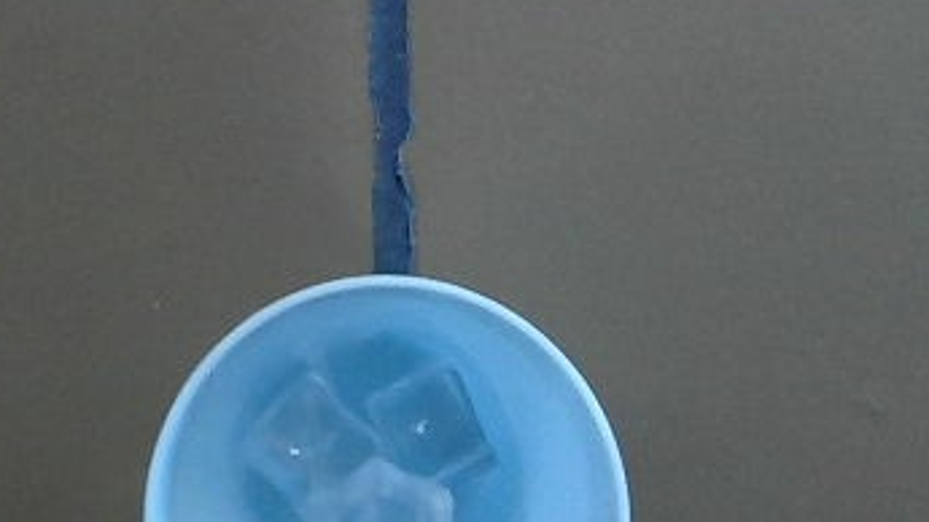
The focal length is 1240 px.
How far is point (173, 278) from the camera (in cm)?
28.5
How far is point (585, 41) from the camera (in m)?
0.291
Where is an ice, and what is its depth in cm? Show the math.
Pixel: (424, 415)
Endpoints: (405, 377), (450, 483)
Apparent size = sqrt((450 - 405)**2 + (483 - 377)**2) = 115 px
True size ~ 2.5 cm
Depth = focal length * true size / apparent size = 1240 * 2.5 / 115 = 27.0 cm
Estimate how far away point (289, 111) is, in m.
0.289
